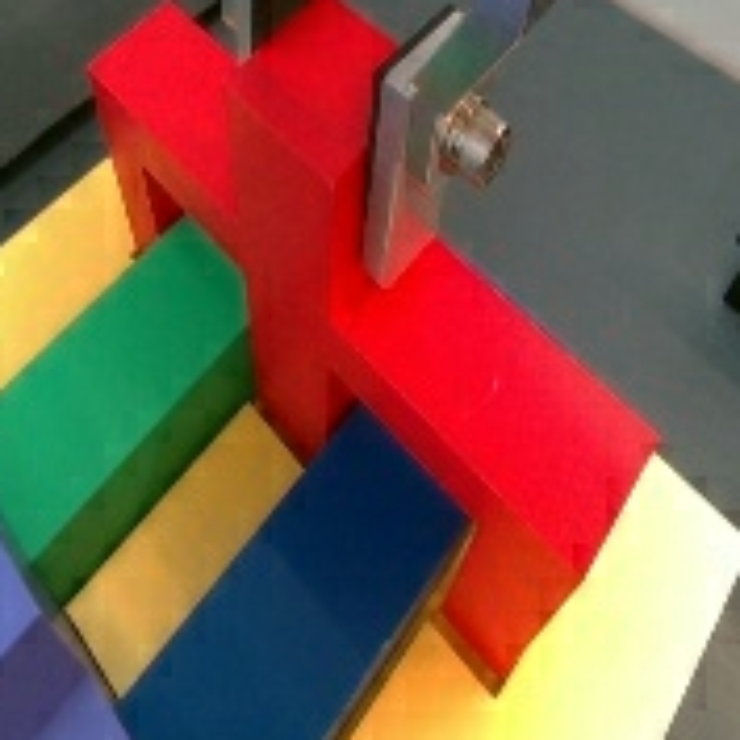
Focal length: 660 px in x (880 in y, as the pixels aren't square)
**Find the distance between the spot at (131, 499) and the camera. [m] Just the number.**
0.179

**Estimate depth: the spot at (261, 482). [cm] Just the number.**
19.7

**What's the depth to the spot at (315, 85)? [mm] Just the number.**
126

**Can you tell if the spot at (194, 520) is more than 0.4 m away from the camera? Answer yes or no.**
No

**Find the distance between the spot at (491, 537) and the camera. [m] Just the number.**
0.143

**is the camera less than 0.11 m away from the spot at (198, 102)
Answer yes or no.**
No

